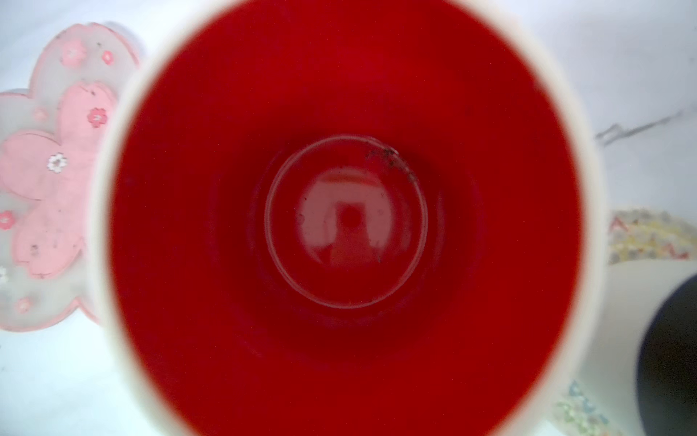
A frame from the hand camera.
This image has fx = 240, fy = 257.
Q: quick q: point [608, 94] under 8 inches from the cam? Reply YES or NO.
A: YES
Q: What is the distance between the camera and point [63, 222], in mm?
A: Point [63, 222] sits about 129 millimeters away.
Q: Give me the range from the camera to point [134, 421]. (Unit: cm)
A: Close to 12.4 centimeters.
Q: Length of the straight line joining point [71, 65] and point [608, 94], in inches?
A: The distance is about 11.0 inches.
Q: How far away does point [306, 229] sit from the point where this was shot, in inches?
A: Depth: 4.6 inches.
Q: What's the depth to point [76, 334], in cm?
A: Maybe 12.8 centimeters.
